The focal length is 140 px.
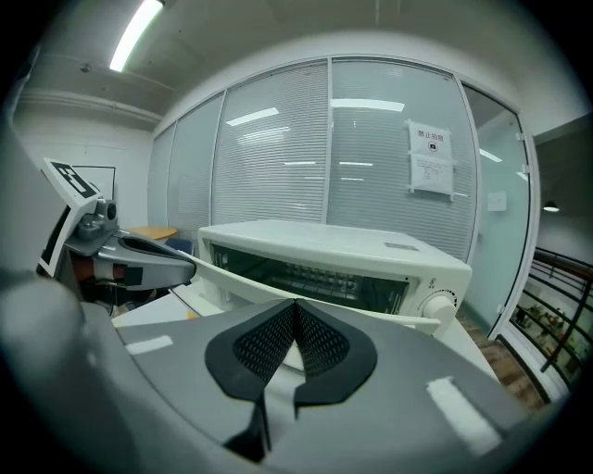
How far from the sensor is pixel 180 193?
4.598 ft

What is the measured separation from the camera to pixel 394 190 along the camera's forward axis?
0.723 meters

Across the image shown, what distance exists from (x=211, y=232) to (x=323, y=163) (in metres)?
0.834

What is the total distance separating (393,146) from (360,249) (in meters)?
0.922

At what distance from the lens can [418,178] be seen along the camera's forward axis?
65.1cm

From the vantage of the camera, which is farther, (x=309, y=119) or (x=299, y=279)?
(x=309, y=119)

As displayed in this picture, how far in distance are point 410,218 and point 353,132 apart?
0.646 m

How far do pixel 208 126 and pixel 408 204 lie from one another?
1923mm

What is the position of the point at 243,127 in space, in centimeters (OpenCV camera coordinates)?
(-45.8, -91.3, 99.5)

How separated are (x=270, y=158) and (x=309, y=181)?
357 millimetres

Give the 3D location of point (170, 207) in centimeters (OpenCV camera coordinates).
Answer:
(-172.0, -34.1, 152.0)

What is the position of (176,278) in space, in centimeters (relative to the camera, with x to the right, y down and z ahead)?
(-12.6, 4.8, 11.6)

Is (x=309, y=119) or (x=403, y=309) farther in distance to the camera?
(x=309, y=119)

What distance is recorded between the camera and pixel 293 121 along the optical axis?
0.857 meters

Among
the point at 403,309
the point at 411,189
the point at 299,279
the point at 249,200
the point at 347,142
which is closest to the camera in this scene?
the point at 403,309

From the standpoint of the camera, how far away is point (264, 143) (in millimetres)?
954

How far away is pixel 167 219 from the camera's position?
1.593 meters

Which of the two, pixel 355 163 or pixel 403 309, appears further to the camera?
pixel 355 163

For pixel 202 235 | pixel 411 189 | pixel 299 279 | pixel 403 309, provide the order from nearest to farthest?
pixel 403 309, pixel 202 235, pixel 299 279, pixel 411 189

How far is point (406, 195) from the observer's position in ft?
2.300

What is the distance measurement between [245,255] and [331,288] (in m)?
0.264

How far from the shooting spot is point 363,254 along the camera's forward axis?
0.140 metres

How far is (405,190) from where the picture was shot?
698mm
